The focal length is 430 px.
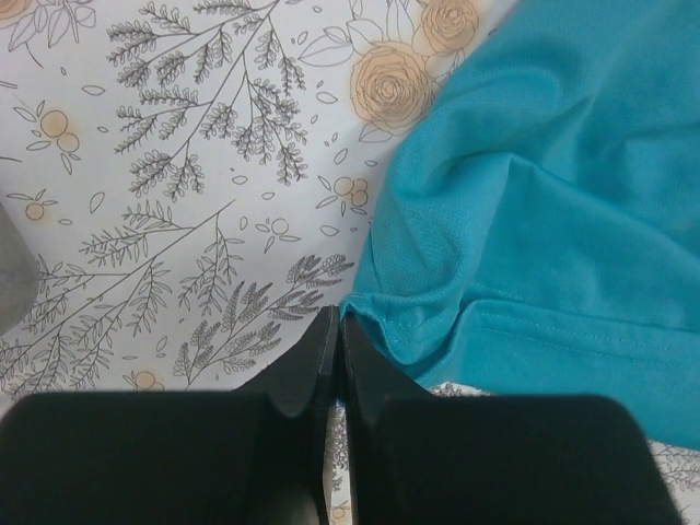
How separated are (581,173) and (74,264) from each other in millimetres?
251

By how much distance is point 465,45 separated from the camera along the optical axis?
0.202 m

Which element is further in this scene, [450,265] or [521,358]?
[521,358]

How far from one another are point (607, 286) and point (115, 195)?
0.245 meters

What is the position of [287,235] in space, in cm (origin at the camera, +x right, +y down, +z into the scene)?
(-2.7, -1.5, 21.2)

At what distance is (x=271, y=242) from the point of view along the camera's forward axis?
0.212 m

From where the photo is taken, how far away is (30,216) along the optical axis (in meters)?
0.202

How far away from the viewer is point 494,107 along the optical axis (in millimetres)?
175

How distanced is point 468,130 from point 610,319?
0.410 ft

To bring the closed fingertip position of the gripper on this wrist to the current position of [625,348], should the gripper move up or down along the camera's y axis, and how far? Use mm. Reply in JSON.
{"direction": "down", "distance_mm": 24}

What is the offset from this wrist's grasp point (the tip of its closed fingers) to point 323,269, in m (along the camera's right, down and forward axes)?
(-0.008, -0.016, 0.067)

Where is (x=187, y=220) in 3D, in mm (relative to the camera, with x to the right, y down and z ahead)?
(-74, -22, 207)

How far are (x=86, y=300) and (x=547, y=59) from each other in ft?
0.782

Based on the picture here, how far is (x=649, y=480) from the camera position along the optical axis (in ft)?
0.097

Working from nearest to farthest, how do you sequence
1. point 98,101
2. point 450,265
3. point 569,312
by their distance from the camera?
1. point 450,265
2. point 98,101
3. point 569,312

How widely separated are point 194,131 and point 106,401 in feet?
0.623

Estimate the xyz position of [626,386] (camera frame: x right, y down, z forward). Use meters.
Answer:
(0.147, 0.062, 0.219)

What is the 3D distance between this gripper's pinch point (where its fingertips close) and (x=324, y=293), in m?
0.069

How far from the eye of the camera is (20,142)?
0.643 ft

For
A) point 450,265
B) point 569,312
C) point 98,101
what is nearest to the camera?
point 450,265

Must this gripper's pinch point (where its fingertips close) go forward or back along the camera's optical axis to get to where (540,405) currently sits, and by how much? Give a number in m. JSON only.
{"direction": "back", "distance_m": 0.117}

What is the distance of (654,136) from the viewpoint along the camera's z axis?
204 mm

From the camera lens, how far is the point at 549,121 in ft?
0.604

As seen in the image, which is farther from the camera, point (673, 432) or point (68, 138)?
point (673, 432)

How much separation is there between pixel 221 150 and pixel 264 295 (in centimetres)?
7.3

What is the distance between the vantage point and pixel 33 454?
0.030 metres

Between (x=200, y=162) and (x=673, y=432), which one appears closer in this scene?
(x=200, y=162)
